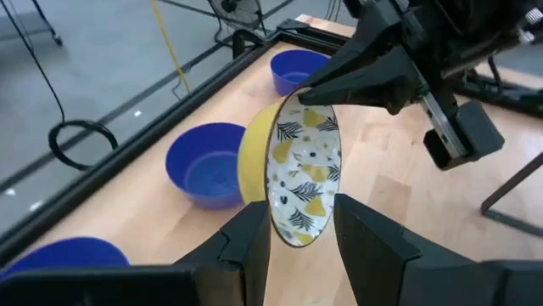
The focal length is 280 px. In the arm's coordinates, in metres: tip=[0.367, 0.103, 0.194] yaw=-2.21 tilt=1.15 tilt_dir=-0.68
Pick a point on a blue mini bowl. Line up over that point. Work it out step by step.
Blue mini bowl: at (78, 252)
Where the gripper would land: below the image
Offset right in the image ≈ -0.181 m
Offset up in the image ≈ 0.056 m
Image right, in the arm's axes = (cos(yaw), sin(yaw)) = (cos(-2.21), sin(-2.21)) = (-0.597, -0.803)
Image up, in the arm's axes = (-sin(yaw), cos(yaw)) = (0.803, -0.597)
Move = offset right · image right + offset up · image up = -0.181 · (-0.597, -0.803) + 0.056 · (0.803, -0.597) = (0.153, 0.112) m
New position = tip + move = (0.367, 0.103) + (0.153, 0.112) = (0.520, 0.215) m
Length of the move = √(0.153² + 0.112²) = 0.190 m
Lined up before the move (within 0.02 m)? 0.190 ≥ 0.02, so no
